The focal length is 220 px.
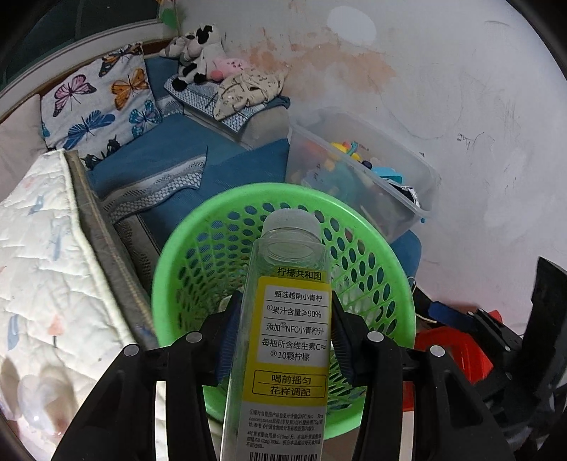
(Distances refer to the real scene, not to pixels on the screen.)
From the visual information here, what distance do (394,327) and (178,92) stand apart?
123.0 centimetres

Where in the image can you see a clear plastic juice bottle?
(288, 319)

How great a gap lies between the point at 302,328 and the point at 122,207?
0.69 metres

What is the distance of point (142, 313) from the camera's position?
15.7cm

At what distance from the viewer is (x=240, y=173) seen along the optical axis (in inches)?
27.82

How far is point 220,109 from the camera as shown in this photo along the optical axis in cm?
70.3

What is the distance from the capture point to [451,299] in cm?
76.1

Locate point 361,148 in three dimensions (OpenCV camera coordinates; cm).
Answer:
(28.4, -33.8, 70.4)

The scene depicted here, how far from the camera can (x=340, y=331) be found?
0.09m

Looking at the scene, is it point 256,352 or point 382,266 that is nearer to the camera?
point 256,352

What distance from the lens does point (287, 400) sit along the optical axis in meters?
0.07

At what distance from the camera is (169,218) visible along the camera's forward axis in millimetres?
556

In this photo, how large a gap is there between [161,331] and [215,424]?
0.08 meters

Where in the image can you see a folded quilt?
(42, 266)

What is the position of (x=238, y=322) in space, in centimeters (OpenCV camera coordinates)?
(-2.1, 3.9, 9.9)

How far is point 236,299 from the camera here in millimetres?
107

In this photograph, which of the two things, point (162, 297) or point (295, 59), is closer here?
point (162, 297)

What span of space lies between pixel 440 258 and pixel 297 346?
2.959ft

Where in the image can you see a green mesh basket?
[177, 248]

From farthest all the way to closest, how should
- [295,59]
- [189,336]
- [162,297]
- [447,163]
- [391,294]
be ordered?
[295,59], [447,163], [391,294], [162,297], [189,336]
